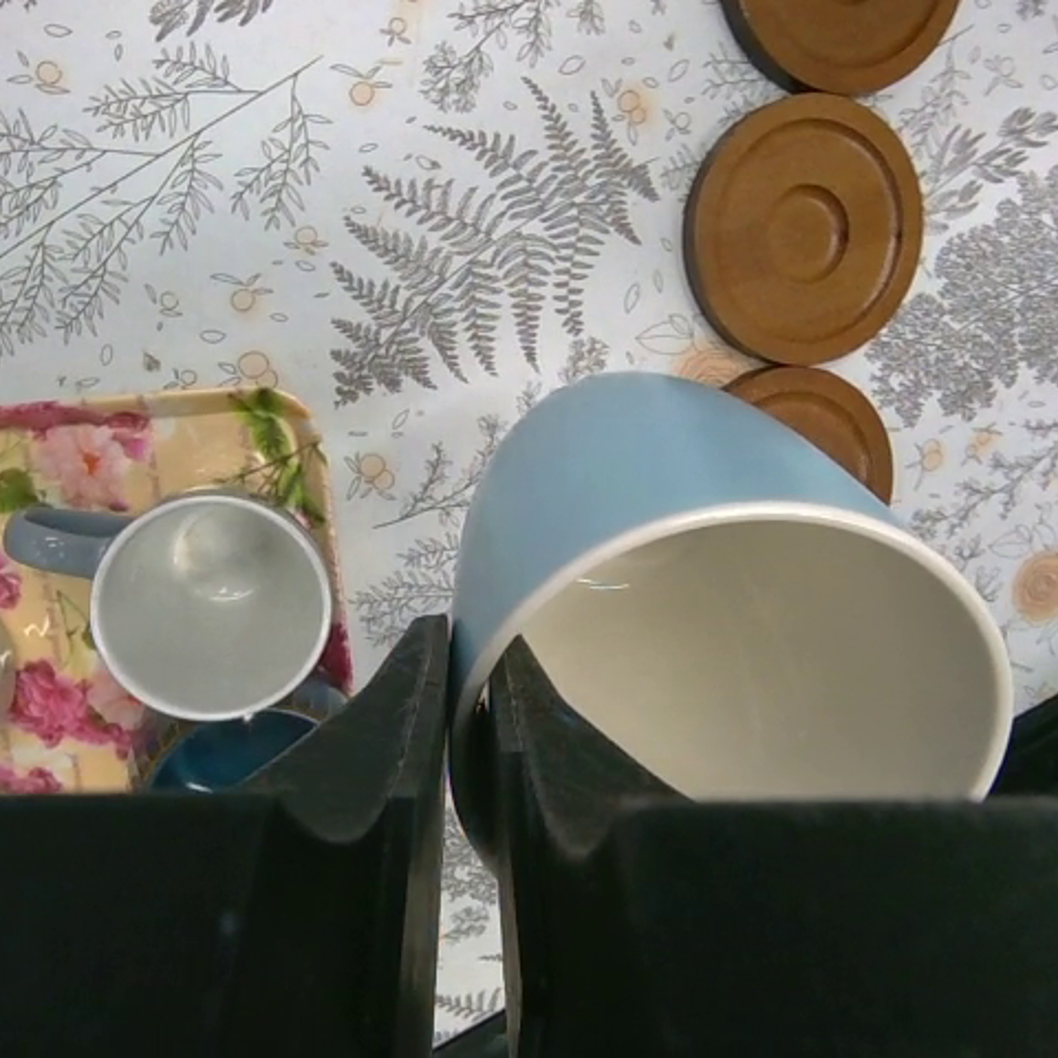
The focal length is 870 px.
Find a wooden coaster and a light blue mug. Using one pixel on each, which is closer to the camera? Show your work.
Wooden coaster: pixel (801, 230), depth: about 36.5 cm
Light blue mug: pixel (713, 594), depth: about 19.0 cm
Depths: 19.0 < 36.5
Closer: light blue mug
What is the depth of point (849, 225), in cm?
36.7
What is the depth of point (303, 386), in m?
0.336
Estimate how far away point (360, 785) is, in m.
0.079
